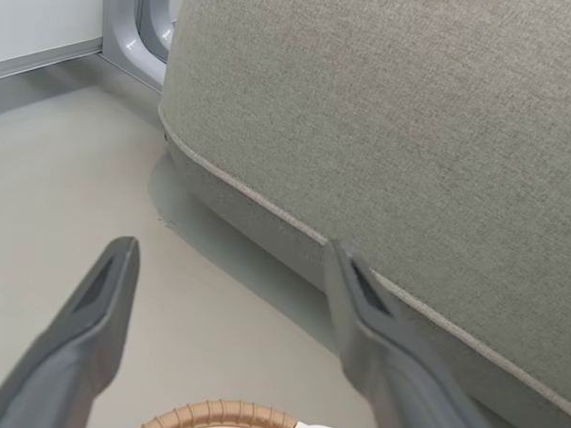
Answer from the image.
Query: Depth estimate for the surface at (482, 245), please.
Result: approximately 0.312 meters
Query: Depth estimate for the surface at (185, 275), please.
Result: approximately 0.443 meters
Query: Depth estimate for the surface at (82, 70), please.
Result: approximately 0.654 meters
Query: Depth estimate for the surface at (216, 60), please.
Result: approximately 0.350 meters
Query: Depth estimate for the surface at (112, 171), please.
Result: approximately 0.516 meters
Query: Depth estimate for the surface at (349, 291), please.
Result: approximately 0.095 meters
